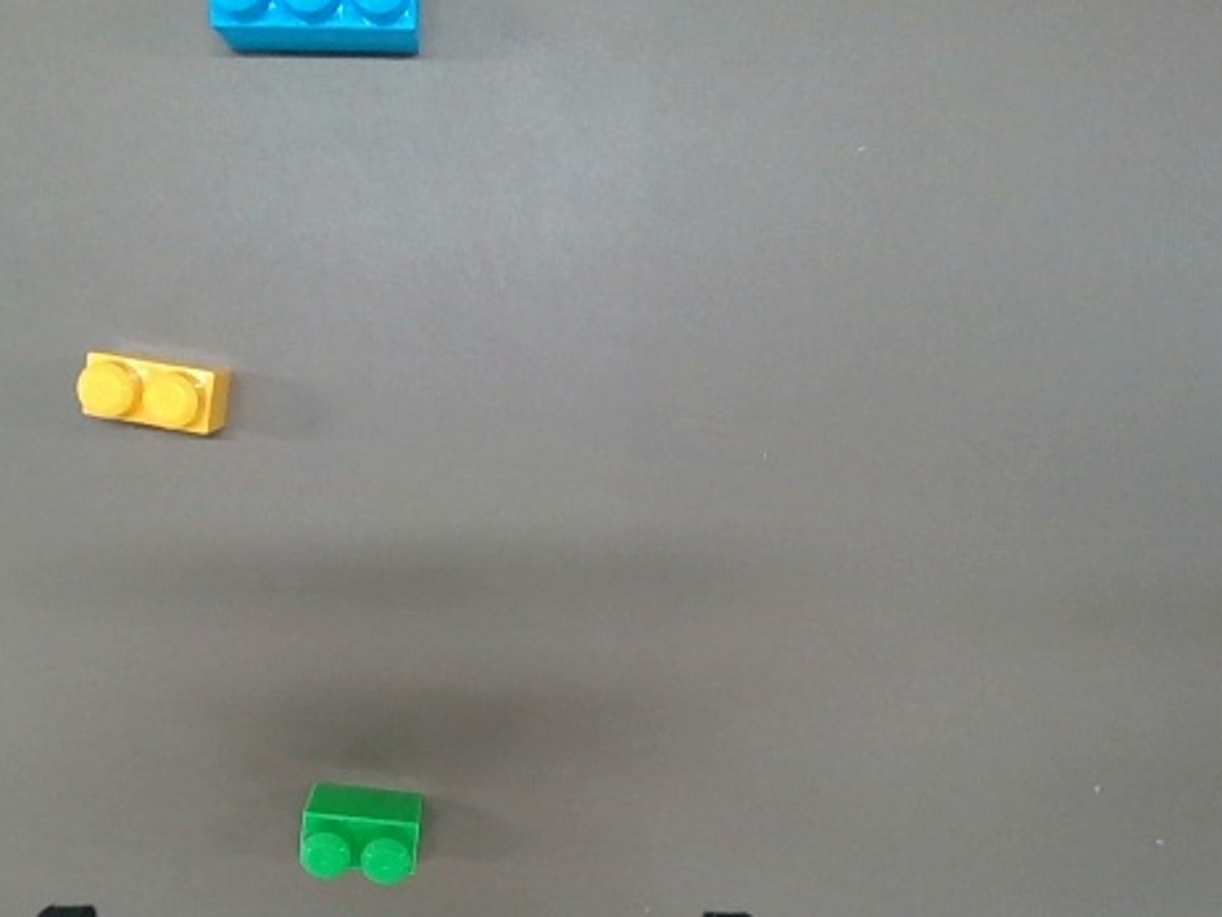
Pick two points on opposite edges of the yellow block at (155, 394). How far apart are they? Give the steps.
Real span ≈ 7.1 cm
Opposite edges: (77, 383), (225, 404)
Span in the image = sqrt((225 - 77)^2 + (404 - 383)^2) = 149 px
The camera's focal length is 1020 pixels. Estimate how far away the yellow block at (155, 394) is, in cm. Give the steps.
Depth = focal length * real span / span in the image = 1020 * 7.1 / 149 = 48.6 cm
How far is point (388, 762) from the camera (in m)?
0.585
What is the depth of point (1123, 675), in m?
0.573
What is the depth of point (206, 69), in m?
0.503
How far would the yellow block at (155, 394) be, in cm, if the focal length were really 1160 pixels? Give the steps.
Depth = focal length * real span / span in the image = 1160 * 7.1 / 149 = 55.3 cm
